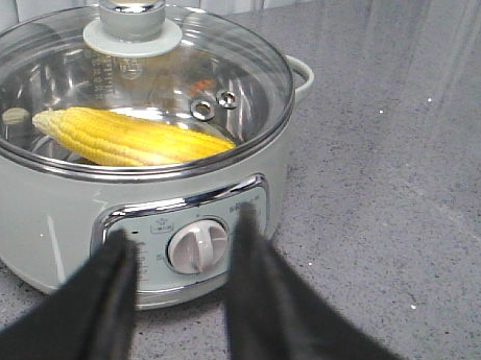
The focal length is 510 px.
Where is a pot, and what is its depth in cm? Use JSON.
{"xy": [134, 54], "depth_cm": 33.7}
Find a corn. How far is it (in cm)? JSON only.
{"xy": [111, 138], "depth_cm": 39.7}
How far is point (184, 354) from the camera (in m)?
0.346
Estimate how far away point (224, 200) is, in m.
0.310
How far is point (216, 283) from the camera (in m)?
0.358
